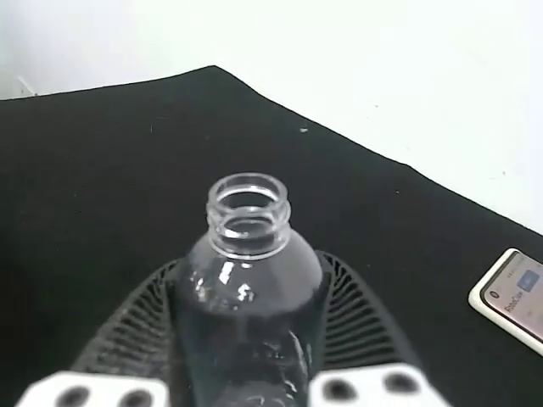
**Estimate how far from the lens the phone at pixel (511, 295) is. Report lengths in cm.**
23.1 cm

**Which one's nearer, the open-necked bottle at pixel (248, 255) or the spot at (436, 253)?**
The open-necked bottle at pixel (248, 255)

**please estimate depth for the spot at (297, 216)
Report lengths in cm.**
26.2 cm

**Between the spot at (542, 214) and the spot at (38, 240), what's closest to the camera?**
The spot at (38, 240)

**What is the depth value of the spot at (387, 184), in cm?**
31.8 cm

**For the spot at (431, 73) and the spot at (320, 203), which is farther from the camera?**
The spot at (431, 73)

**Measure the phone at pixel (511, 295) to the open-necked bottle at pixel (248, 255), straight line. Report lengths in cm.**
20.4 cm

